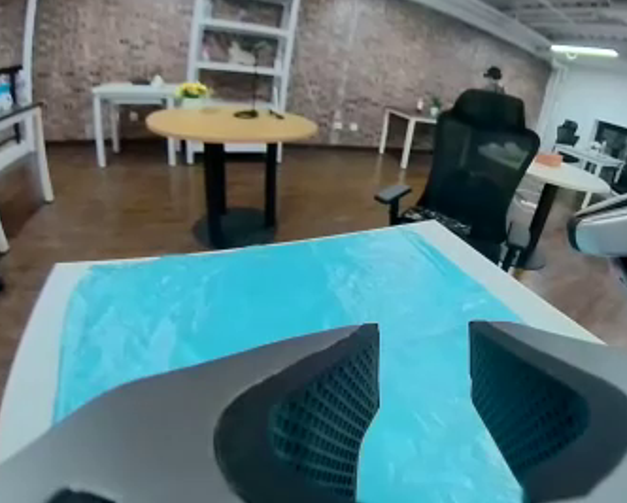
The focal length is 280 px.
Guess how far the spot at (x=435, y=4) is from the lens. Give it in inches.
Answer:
~116.9 in.
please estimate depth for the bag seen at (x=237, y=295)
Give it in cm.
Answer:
~46.6 cm.
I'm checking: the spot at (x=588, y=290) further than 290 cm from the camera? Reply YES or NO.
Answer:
NO.
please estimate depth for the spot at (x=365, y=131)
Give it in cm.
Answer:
~397.5 cm.
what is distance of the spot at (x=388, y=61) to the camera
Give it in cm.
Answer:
~341.8 cm.
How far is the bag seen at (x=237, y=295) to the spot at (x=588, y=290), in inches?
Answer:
~89.3 in.
